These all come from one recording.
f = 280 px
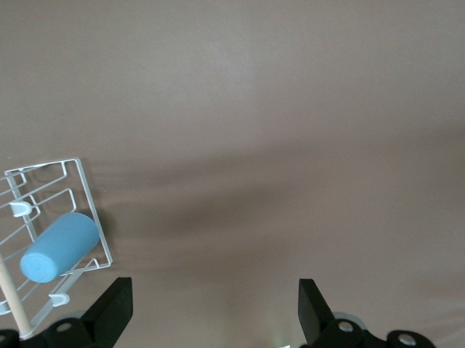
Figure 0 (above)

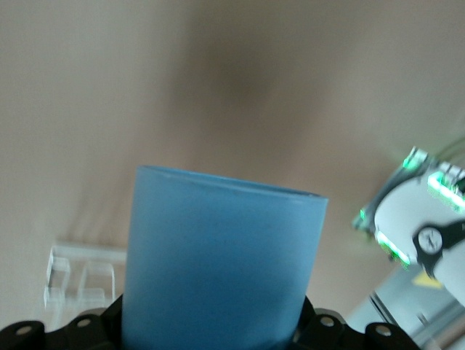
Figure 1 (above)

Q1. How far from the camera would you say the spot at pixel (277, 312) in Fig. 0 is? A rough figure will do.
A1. 64 centimetres

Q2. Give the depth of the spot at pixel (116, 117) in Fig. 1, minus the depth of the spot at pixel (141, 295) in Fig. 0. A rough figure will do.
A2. -25 centimetres

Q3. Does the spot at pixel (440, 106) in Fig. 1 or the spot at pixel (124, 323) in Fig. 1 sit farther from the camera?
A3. the spot at pixel (440, 106) in Fig. 1

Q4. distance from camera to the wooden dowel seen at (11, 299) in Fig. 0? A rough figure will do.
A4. 40 centimetres

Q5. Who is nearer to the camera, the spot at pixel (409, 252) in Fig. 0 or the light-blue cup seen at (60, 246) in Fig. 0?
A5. the light-blue cup seen at (60, 246) in Fig. 0

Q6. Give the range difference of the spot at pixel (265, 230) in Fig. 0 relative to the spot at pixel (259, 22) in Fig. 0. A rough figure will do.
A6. 10 centimetres

